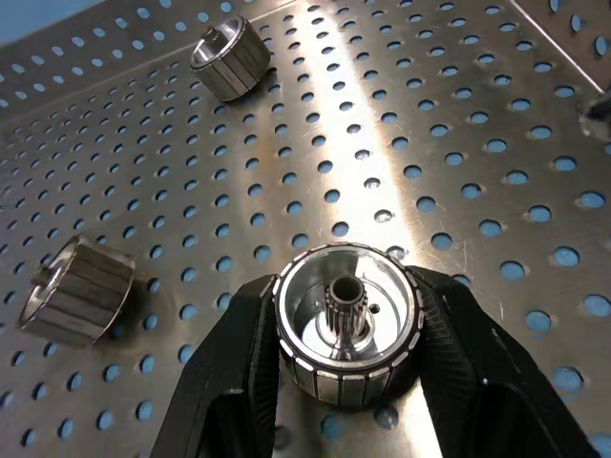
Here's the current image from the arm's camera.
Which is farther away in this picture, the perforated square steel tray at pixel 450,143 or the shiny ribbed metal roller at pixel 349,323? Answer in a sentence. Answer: As for the perforated square steel tray at pixel 450,143 and the shiny ribbed metal roller at pixel 349,323, the farther away is the perforated square steel tray.
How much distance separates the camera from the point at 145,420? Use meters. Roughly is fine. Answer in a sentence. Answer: Looking through the camera, the point at 145,420 is about 0.12m away.
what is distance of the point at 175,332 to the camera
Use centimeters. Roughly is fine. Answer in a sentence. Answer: In camera coordinates, the point at 175,332 has a depth of 14cm.
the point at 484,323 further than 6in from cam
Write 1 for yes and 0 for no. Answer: 0
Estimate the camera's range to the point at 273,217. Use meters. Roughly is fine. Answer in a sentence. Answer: The point at 273,217 appears at a camera distance of 0.15m.
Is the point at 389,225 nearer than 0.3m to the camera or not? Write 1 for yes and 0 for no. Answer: 1
